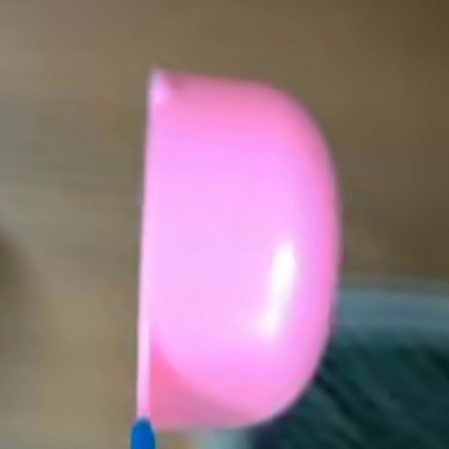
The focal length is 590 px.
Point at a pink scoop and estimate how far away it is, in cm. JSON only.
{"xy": [239, 237], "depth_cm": 10.6}
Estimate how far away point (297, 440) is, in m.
0.340
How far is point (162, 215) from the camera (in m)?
0.105
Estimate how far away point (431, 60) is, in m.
0.337
